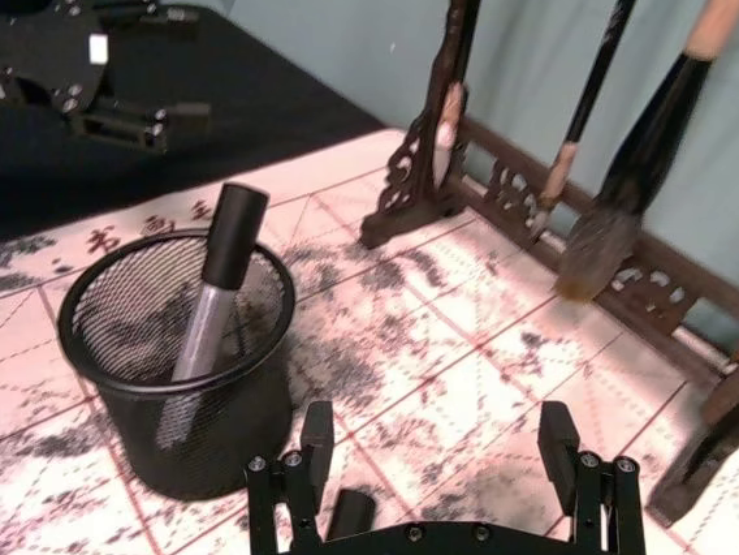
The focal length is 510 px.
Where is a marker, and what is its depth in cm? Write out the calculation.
Pixel: (348, 513)
Edge pixels: (333, 511), (374, 521)
Apparent span = √((374 − 333)² + (521 − 511)²) = 42 px
Physical span ≈ 1.9 cm
Distance from the camera = focal length × physical span / apparent span = 510 × 1.9 / 42 = 23.1 cm
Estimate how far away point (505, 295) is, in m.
0.367
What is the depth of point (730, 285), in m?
0.239
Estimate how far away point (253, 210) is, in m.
0.217
